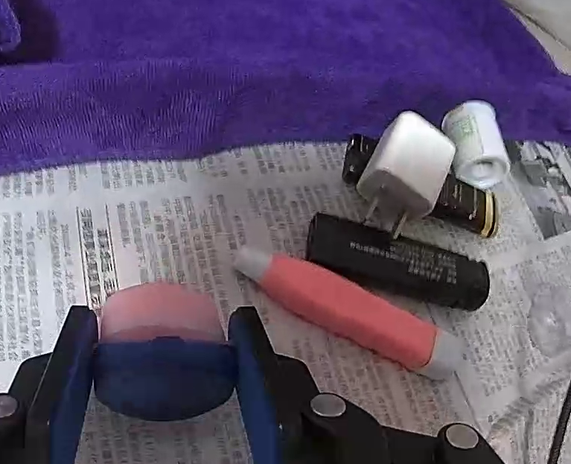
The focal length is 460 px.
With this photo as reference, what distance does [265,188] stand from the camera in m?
0.173

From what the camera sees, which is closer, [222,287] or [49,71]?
[49,71]

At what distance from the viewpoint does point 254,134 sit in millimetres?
170

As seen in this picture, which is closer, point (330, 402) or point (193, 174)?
point (330, 402)

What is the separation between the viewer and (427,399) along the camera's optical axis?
0.496ft

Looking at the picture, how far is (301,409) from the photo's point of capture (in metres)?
0.080

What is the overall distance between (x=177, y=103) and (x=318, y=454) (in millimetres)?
117

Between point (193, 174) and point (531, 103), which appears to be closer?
point (193, 174)

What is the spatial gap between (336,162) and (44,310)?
0.128 m

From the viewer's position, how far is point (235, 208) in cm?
16.5

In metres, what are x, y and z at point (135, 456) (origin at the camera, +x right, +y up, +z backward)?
(-0.038, -0.063, -0.111)

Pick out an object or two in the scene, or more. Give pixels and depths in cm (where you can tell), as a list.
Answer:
- small round jar (158, 319): 10.2 cm
- purple towel (207, 57)

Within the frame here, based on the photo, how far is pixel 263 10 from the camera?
0.223 meters

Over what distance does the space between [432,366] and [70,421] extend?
0.119 m

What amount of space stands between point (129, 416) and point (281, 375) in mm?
50

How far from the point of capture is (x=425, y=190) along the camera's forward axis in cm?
15.9

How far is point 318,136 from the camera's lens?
0.613 feet

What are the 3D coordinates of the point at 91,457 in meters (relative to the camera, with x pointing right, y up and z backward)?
(-0.049, -0.064, -0.107)
